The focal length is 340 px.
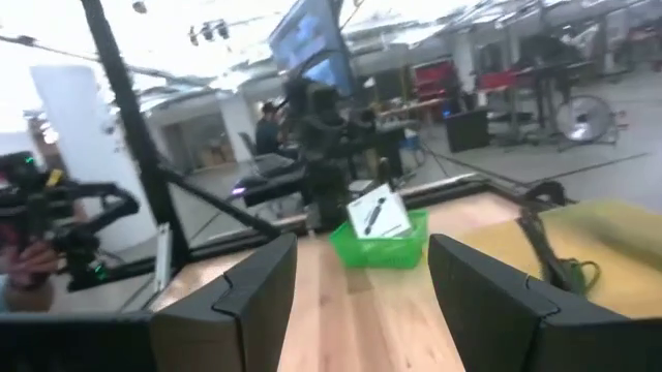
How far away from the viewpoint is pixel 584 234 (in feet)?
1.46

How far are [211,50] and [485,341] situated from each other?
4.89m

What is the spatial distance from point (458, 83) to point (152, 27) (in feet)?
13.44

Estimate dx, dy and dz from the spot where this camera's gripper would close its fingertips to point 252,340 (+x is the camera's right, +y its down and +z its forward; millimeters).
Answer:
(-26, 11, -43)

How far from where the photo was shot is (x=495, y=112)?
4.63m

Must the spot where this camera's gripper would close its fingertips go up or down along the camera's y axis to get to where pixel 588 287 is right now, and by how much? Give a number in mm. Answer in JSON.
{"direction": "down", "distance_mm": 93}

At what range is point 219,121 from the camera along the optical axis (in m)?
4.42

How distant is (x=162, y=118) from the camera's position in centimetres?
430.1

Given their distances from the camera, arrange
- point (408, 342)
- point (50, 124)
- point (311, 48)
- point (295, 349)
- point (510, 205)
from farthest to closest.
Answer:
point (50, 124) > point (311, 48) > point (510, 205) > point (295, 349) > point (408, 342)

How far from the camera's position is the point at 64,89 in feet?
11.16

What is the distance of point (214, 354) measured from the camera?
0.05 meters

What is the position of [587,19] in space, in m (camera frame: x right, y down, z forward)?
(3.113, -2.078, 4.059)

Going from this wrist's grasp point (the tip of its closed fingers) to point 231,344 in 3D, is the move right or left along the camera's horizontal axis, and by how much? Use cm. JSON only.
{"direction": "left", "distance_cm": 2.7}

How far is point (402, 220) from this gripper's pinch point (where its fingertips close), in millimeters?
456

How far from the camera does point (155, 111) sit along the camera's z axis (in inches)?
168.18

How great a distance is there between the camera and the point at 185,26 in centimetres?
420.5

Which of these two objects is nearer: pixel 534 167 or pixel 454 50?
pixel 534 167

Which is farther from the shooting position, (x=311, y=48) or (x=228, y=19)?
(x=228, y=19)

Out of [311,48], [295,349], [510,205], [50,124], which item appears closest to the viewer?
[295,349]

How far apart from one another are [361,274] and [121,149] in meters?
4.09

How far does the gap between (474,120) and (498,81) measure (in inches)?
23.31

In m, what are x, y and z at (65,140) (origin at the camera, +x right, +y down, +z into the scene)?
(-2.754, -0.505, 3.427)

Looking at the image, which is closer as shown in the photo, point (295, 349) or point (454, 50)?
point (295, 349)

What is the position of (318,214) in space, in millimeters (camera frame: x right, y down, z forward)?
(-33, 59, 781)

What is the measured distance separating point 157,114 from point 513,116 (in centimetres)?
472.4

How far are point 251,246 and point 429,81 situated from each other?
15.373 ft

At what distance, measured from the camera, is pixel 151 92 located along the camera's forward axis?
4.23 meters
